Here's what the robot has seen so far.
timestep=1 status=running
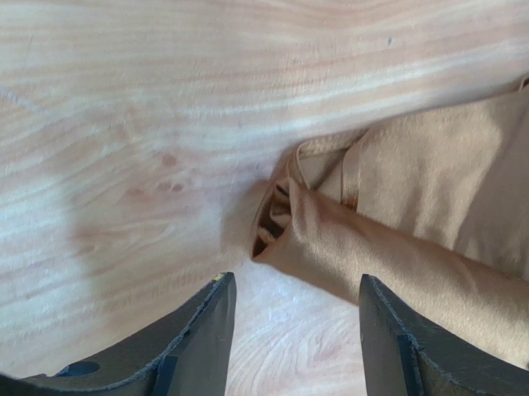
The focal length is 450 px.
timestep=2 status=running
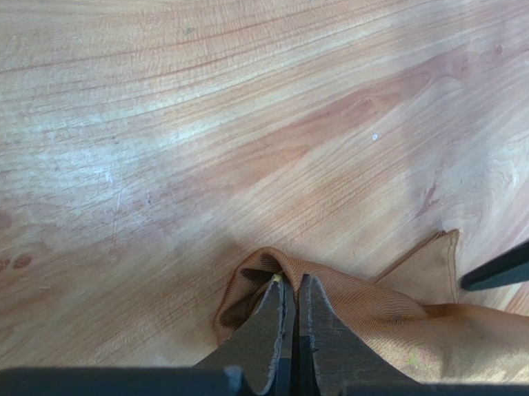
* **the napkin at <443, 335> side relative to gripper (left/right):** Right.
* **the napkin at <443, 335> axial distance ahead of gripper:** 0.7 in.
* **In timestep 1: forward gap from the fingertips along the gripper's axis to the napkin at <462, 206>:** 3.5 in.
